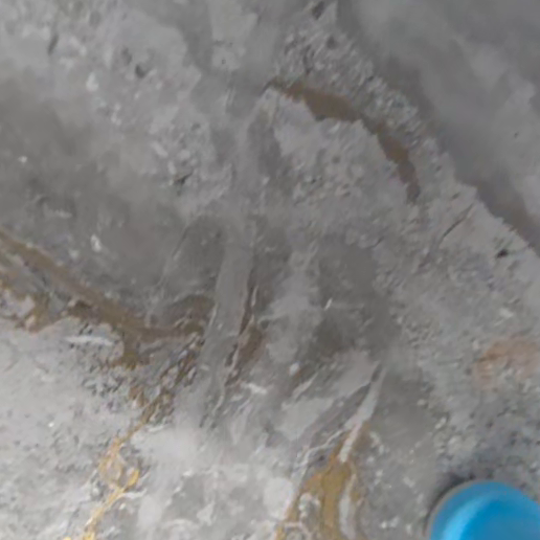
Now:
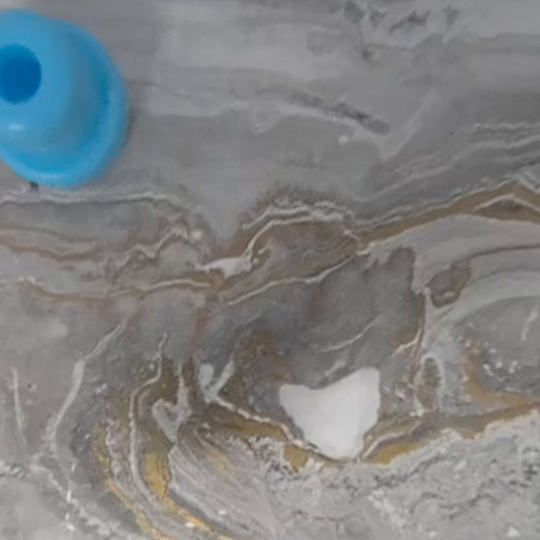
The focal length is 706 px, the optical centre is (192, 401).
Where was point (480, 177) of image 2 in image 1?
out of view
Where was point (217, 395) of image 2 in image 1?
out of view
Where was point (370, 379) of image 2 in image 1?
out of view
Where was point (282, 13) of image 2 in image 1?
out of view
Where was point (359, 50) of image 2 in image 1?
out of view
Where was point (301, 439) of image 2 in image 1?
out of view
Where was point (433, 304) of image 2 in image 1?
out of view
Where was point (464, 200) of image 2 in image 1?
out of view
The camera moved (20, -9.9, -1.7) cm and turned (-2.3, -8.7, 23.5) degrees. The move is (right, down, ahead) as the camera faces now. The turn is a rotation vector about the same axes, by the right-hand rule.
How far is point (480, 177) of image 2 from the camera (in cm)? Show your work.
In image 1: out of view, so can't triangulate
Estimated depth ~ 14.0 cm
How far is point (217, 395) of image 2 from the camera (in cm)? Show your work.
In image 1: out of view, so can't triangulate
Estimated depth ~ 15.0 cm
